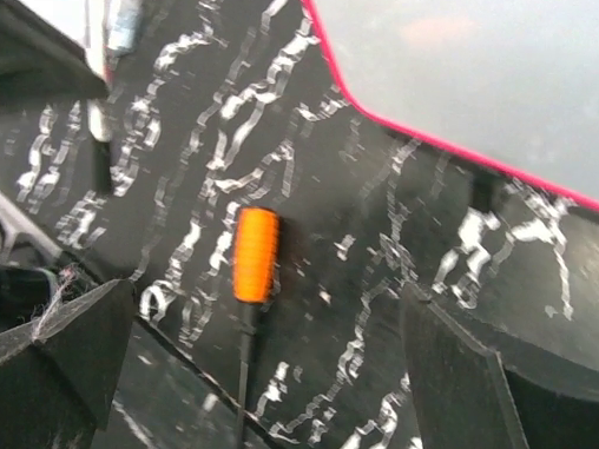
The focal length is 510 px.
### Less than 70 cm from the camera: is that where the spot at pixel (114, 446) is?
Yes.

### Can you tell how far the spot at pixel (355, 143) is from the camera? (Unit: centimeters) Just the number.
34.9

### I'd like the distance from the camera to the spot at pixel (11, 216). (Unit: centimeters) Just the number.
55.5

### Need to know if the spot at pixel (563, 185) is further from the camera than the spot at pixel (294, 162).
No.

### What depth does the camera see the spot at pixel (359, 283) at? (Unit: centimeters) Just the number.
32.5

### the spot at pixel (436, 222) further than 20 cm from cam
Yes.

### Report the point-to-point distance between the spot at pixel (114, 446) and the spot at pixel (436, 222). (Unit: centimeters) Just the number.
30.6

